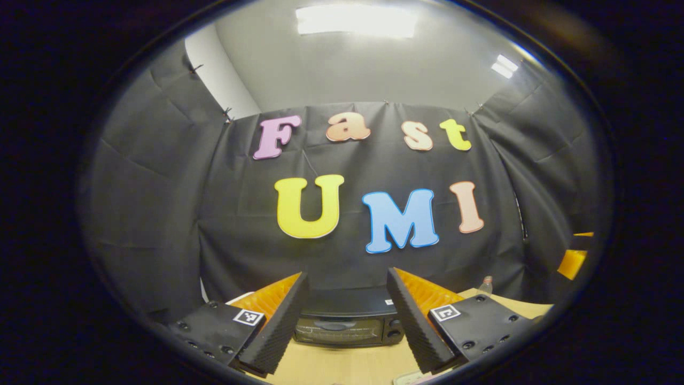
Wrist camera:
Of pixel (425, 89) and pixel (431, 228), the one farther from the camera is pixel (425, 89).
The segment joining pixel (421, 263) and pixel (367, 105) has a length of 47in.
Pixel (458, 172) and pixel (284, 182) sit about 39in from each other.
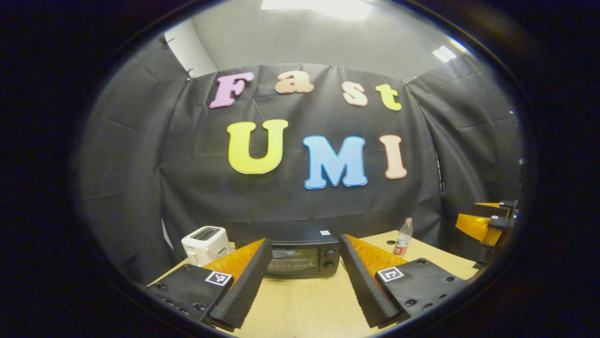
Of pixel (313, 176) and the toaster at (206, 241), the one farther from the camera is pixel (313, 176).
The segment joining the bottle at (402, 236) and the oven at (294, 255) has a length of 17in.
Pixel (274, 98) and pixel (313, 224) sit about 34in from each other.
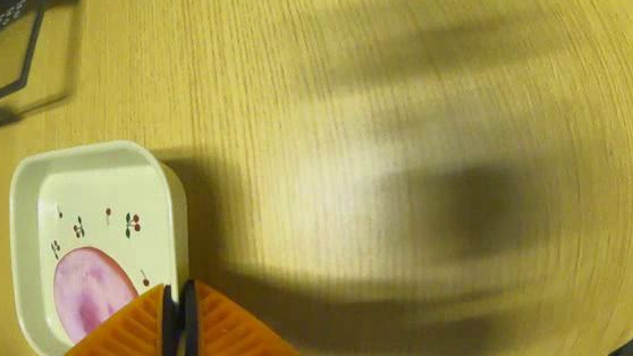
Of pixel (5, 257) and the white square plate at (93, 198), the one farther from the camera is pixel (5, 257).
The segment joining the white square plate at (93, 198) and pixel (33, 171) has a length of 2in.
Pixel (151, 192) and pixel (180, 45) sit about 4in from each other.
